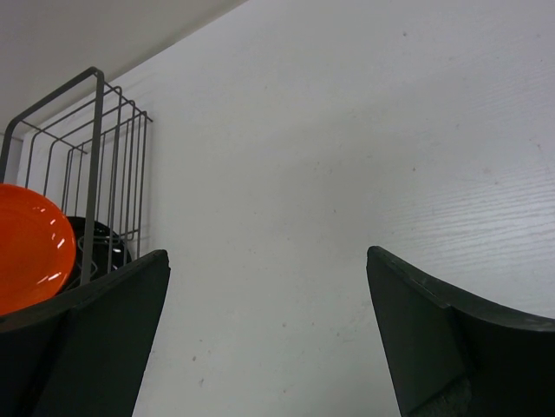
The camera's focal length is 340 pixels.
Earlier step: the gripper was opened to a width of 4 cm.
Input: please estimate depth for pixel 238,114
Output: 0.453 m.
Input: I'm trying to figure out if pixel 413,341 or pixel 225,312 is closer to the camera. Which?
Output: Pixel 413,341.
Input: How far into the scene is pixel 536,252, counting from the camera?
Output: 0.262 m.
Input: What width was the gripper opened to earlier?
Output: The gripper was opened to 4 cm.
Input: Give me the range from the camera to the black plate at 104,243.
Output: 0.462 m.
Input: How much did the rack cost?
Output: Can't tell from the photo.
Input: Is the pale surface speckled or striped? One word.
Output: Speckled
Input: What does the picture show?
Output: A wire rack holding an orange plate and a black item stands on a pale, speckled surface, with dark gripper fingers in the foreground.
